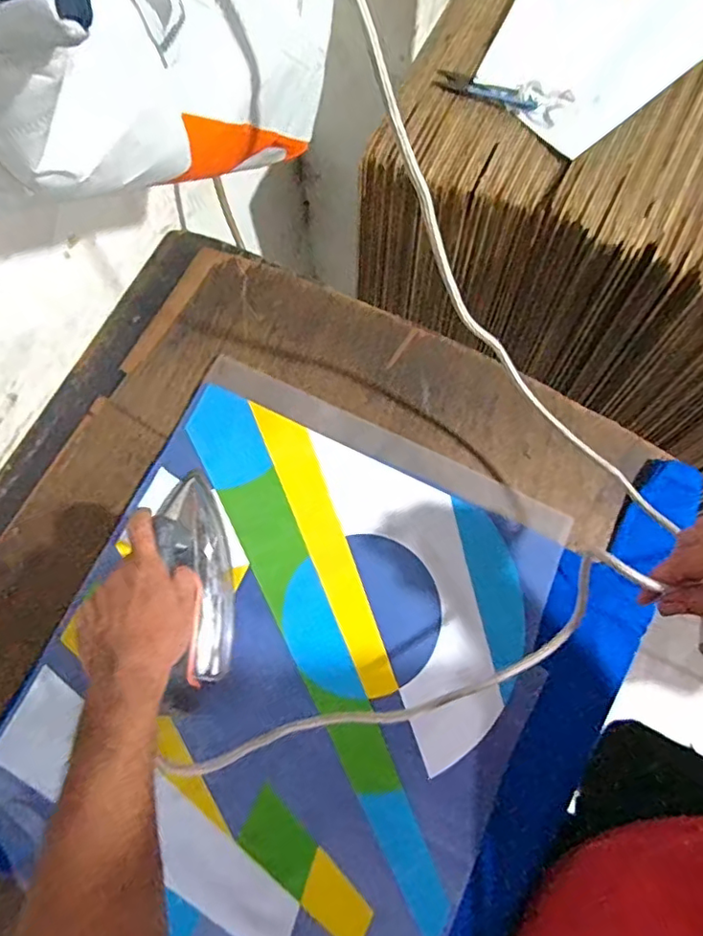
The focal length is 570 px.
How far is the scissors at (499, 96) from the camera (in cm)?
64.4
